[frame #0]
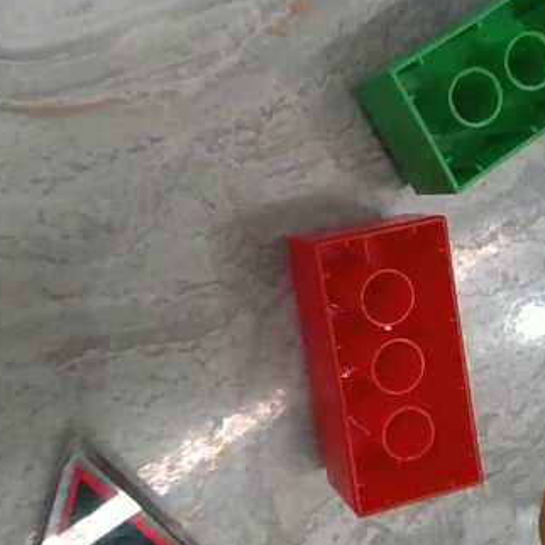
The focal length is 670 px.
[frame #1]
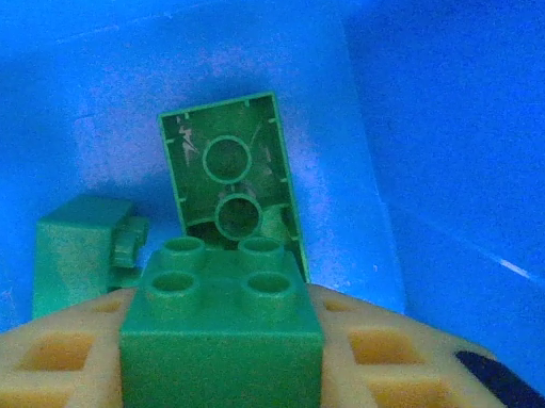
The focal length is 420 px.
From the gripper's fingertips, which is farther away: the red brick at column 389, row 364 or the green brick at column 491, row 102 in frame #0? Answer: The green brick
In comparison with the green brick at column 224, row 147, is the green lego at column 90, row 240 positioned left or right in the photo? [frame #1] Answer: Left
